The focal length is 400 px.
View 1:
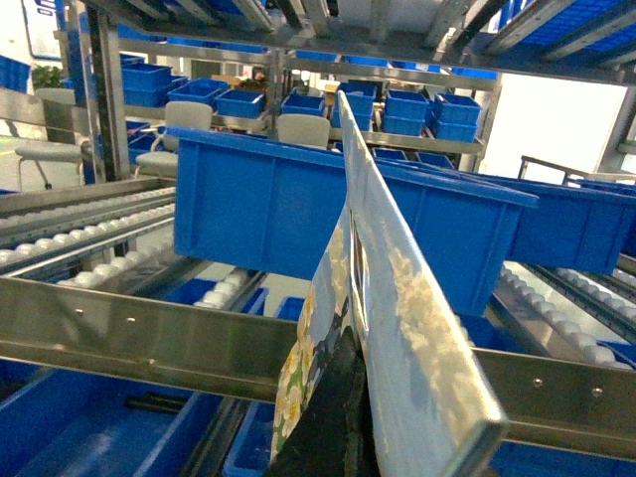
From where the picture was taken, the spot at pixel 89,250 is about 71.4 cm away.
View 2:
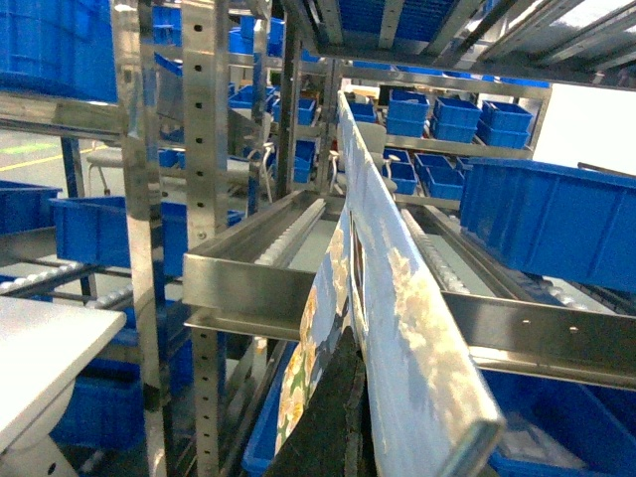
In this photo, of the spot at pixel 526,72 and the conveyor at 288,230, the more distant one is the spot at pixel 526,72.
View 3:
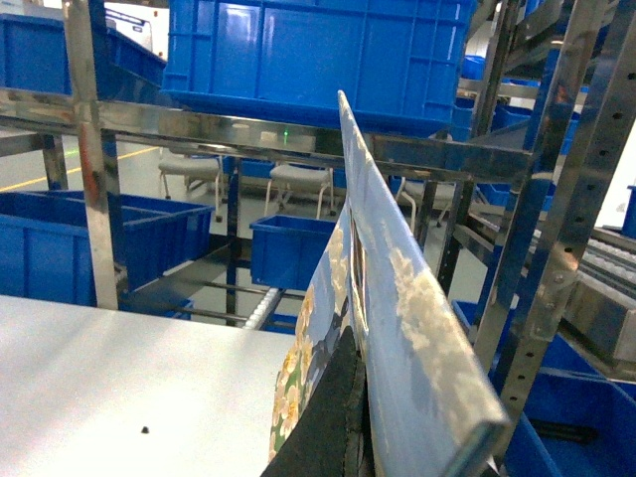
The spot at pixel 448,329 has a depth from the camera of 5.8 cm.
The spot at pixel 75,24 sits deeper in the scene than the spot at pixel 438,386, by 48.0 cm.
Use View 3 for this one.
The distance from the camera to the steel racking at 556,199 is 59.5 cm.
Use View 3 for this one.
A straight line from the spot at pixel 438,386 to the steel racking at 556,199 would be 64.2 cm long.
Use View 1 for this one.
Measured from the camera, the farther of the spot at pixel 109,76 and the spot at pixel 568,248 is the spot at pixel 109,76.
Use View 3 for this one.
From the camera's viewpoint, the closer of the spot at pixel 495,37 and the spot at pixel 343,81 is the spot at pixel 343,81.
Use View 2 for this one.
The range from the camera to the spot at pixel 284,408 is 16.6 cm.
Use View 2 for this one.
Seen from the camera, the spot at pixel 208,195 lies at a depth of 61.0 cm.
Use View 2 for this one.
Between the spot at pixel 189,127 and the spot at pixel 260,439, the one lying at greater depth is the spot at pixel 260,439.
